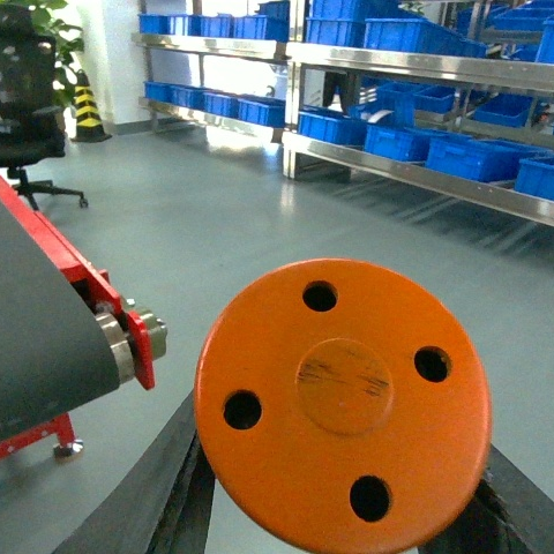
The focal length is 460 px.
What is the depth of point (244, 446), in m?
0.066
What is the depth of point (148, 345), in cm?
49.3
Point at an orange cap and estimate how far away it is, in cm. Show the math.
Pixel: (343, 398)
Edge pixels: (195, 406), (489, 406)
Size in the image = 489 - 195 = 294 px
Physical size: about 4.3 cm
Distance = focal length * physical size / size in the image = 460 * 4.3 / 294 = 6.7 cm
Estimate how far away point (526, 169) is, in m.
2.189
